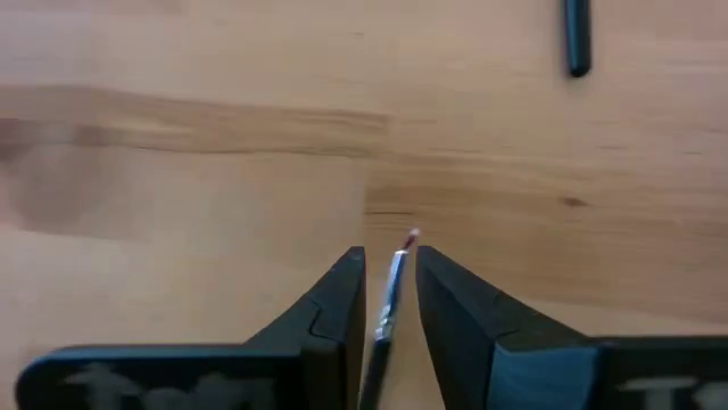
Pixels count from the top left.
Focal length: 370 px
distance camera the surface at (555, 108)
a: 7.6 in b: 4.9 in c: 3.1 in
b
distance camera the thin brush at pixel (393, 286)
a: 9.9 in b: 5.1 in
b
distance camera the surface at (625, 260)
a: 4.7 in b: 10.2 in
a
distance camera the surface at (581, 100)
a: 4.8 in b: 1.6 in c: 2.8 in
a
